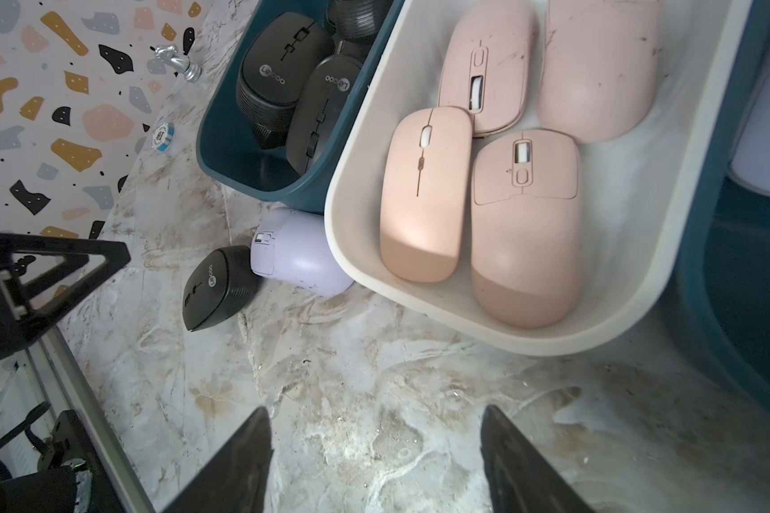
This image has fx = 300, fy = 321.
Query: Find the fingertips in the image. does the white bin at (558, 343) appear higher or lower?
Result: higher
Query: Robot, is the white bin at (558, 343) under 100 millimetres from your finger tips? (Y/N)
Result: Y
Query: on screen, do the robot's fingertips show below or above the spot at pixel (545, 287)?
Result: below
